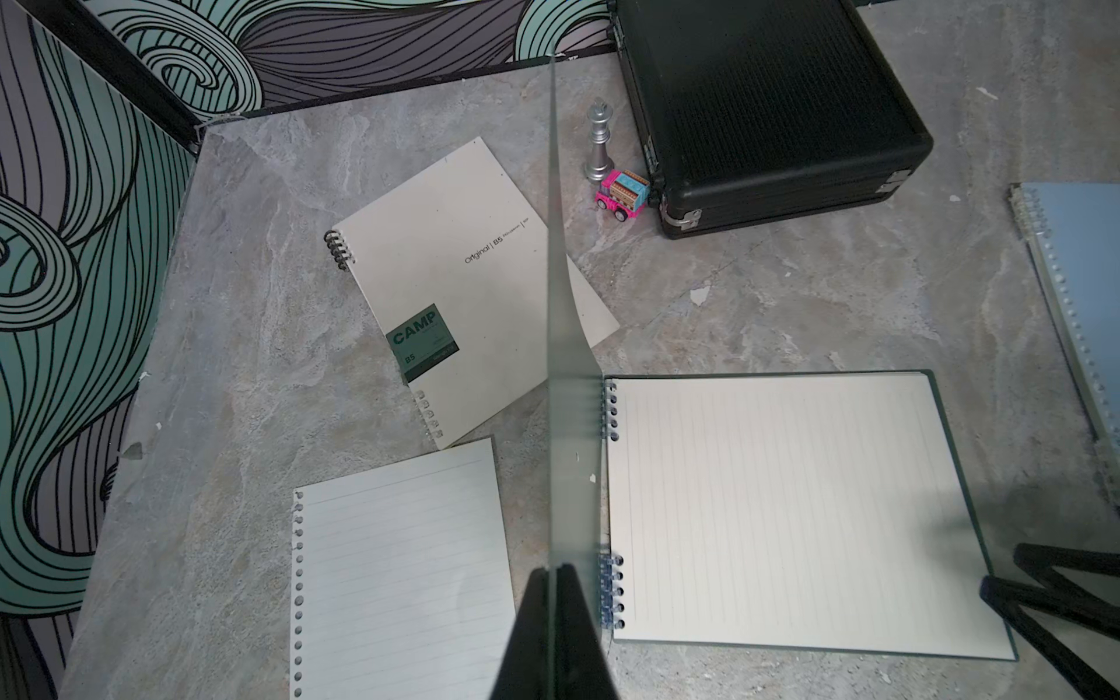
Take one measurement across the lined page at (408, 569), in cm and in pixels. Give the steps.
Real span ≈ 17.7 cm
Edges: (292, 571), (508, 568)
Apparent span = sqrt((508 - 292)^2 + (571 - 568)^2) = 216 px
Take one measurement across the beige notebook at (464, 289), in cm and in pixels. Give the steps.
Real span ≈ 17.5 cm
Edges: (384, 334), (545, 246)
Apparent span = sqrt((545 - 384)^2 + (334 - 246)^2) = 183 px
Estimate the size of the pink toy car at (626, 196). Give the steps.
Real span ≈ 4.6 cm
Edges: (602, 181), (643, 207)
Apparent span = sqrt((643 - 602)^2 + (207 - 181)^2) = 49 px
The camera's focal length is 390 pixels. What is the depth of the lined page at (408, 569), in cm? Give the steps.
Distance from the camera = focal length * real span / apparent span = 390 * 17.7 / 216 = 32.0 cm
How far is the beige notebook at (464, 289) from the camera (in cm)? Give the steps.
Distance from the camera = focal length * real span / apparent span = 390 * 17.5 / 183 = 37.3 cm
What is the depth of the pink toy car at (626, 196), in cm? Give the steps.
Distance from the camera = focal length * real span / apparent span = 390 * 4.6 / 49 = 36.6 cm
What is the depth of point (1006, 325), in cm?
31.9
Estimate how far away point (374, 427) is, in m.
0.350
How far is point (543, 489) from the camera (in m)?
0.317
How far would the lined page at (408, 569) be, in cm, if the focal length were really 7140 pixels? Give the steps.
Distance from the camera = focal length * real span / apparent span = 7140 * 17.7 / 216 = 585.1 cm
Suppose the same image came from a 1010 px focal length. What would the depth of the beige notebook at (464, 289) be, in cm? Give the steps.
Distance from the camera = focal length * real span / apparent span = 1010 * 17.5 / 183 = 96.6 cm
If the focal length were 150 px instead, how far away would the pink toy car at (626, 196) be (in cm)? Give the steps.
Distance from the camera = focal length * real span / apparent span = 150 * 4.6 / 49 = 14.1 cm
